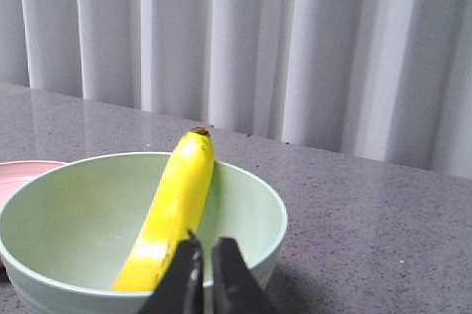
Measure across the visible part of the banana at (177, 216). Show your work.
True size ≈ 4.0 cm
Edges: (151, 205), (199, 226)
Size in pixels = √((199 − 151)² + (226 − 205)²) = 52 px
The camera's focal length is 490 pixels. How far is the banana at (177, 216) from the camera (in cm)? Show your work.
Distance = focal length × true size ÷ size in pixels = 490 × 4.0 ÷ 52 = 37.7 cm
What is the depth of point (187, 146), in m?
0.40
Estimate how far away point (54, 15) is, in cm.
89.3
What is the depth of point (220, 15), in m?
0.73
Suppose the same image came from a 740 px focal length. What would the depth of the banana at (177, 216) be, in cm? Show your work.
Distance = focal length × true size ÷ size in pixels = 740 × 4.0 ÷ 52 = 56.9 cm
